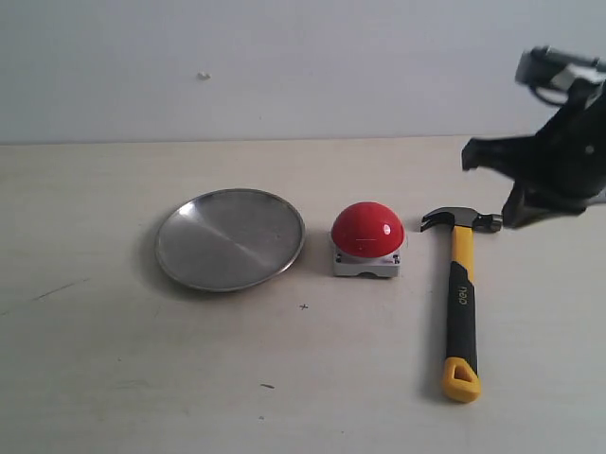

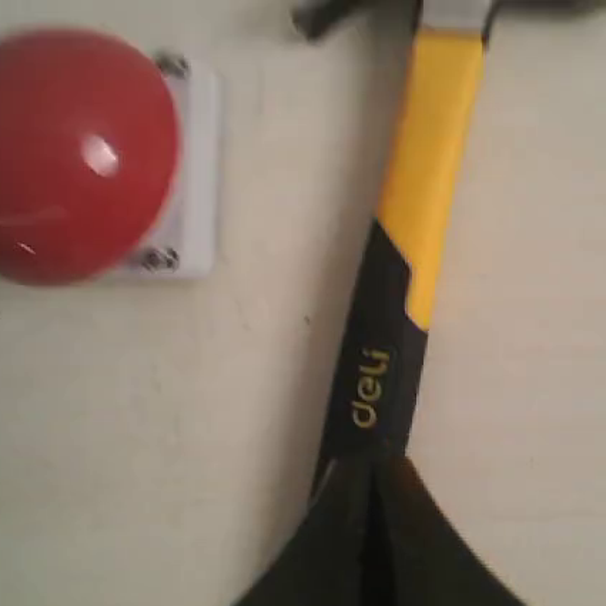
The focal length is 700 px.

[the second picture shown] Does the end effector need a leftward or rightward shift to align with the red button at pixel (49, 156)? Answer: left
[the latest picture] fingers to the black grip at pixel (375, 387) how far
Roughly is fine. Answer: 125 mm
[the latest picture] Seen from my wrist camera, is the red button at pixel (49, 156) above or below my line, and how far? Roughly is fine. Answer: up: 42 mm
